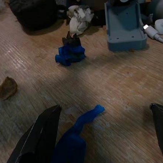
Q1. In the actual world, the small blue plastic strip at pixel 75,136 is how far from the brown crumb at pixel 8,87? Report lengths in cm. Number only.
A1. 9.6

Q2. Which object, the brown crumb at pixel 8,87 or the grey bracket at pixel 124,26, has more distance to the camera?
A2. grey bracket

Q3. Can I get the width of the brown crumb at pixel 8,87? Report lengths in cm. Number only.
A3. 1.7

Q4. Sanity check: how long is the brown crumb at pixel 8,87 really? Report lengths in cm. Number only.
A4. 2.5

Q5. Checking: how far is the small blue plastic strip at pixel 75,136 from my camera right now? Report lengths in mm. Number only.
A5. 105

